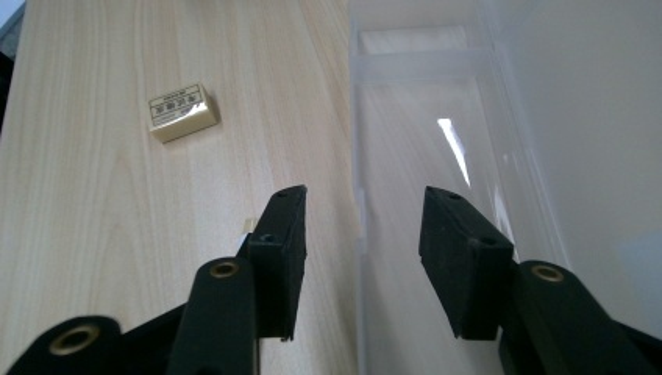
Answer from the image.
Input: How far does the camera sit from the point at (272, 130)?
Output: ~18.0 cm
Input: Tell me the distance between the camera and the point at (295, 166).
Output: ~17.0 cm
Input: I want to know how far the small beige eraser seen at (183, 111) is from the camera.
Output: ~17.5 cm
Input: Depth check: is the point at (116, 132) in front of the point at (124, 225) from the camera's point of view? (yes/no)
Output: No
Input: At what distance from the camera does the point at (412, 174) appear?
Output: ~16.3 cm
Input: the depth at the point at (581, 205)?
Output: ~13.6 cm
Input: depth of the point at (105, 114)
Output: ~19.5 cm
